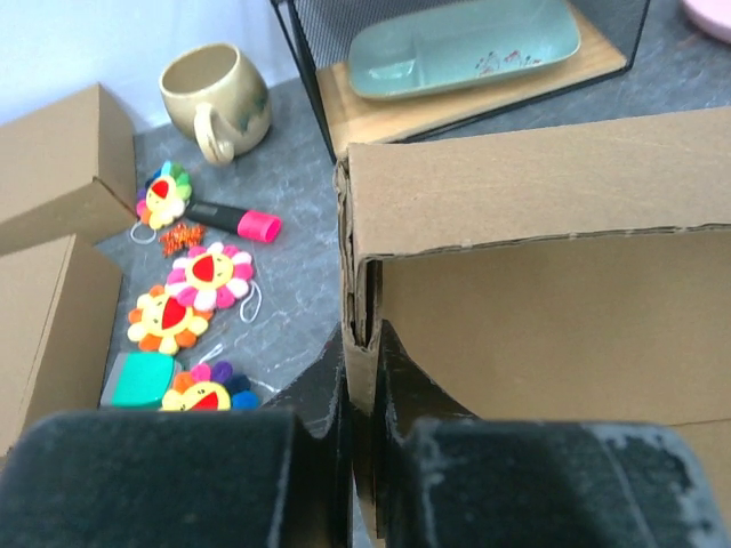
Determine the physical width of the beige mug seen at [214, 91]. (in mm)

96 mm

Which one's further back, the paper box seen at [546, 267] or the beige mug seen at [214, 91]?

The beige mug

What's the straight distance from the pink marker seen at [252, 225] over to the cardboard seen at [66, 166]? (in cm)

21.0 cm

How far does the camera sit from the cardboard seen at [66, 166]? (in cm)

43.9 cm

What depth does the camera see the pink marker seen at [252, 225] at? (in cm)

40.1 cm

